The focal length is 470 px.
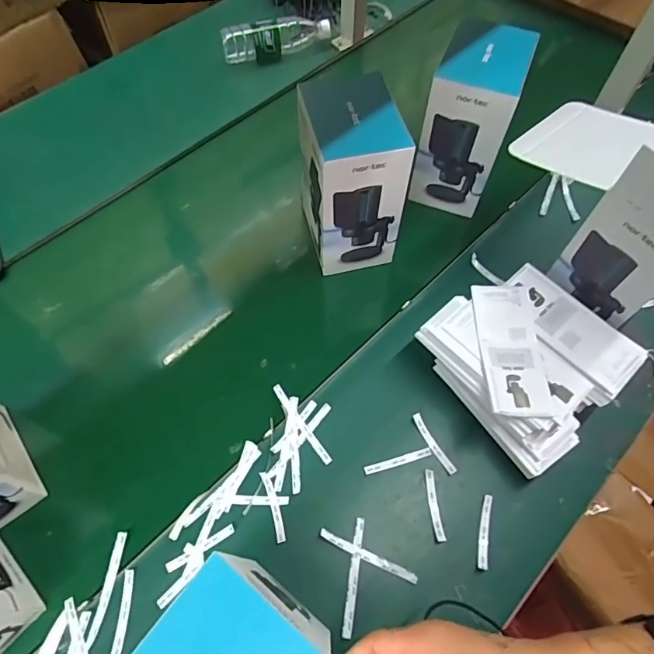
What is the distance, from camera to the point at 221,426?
79.1cm

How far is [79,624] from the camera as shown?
1.722 ft

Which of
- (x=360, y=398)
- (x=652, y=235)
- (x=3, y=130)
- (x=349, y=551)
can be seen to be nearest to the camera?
(x=652, y=235)

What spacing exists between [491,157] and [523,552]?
0.539m

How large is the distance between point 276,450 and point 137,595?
0.733ft

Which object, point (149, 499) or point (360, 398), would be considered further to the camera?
point (149, 499)

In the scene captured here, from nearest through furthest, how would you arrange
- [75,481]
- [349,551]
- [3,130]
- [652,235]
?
1. [652,235]
2. [349,551]
3. [75,481]
4. [3,130]

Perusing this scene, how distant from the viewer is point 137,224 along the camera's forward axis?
1.589m

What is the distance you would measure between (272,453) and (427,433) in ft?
0.677

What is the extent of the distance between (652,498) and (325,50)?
1052mm

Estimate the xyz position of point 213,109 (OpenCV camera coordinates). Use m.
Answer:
(-0.255, -0.487, 1.059)

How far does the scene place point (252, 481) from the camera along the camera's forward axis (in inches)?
23.58

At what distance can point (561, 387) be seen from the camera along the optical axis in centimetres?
57.9

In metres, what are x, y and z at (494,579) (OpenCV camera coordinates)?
(0.195, 0.294, 0.553)

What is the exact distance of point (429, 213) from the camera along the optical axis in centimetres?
83.0

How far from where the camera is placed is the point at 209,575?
1.136 feet

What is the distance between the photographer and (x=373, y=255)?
739mm

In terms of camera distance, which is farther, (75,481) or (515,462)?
(75,481)

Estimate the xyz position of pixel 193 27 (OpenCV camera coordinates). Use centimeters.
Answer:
(-27.8, -62.1, 98.2)

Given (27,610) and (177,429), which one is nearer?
(27,610)

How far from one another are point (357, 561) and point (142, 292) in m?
1.450

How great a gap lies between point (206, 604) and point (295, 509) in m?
0.257

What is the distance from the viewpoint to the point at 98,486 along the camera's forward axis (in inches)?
28.96
